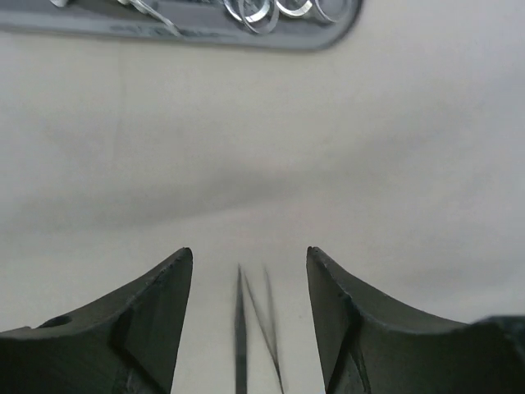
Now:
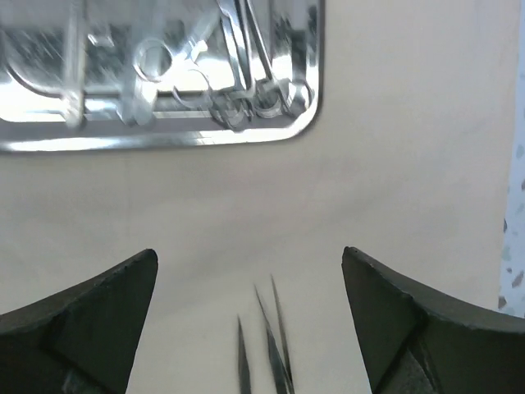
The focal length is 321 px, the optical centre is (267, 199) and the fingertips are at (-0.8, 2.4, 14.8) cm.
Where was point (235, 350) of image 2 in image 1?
[233, 305]
